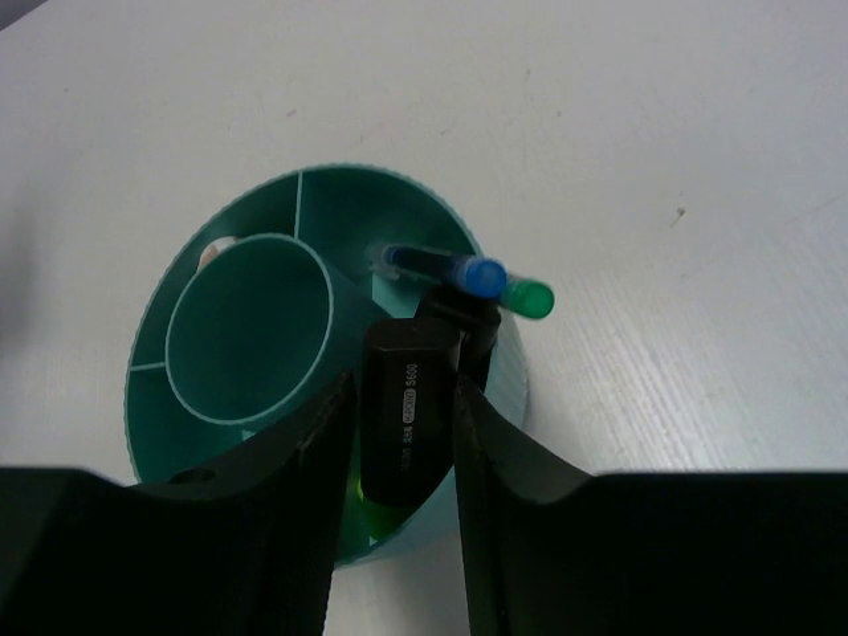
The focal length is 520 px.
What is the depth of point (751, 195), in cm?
23.8
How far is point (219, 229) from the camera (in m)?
0.22
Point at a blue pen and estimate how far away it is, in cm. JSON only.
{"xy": [478, 277], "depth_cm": 12.8}
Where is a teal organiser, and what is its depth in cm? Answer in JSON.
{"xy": [240, 337], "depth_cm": 19.6}
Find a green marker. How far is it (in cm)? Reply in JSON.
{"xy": [525, 297], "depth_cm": 12.3}
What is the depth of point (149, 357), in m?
0.21
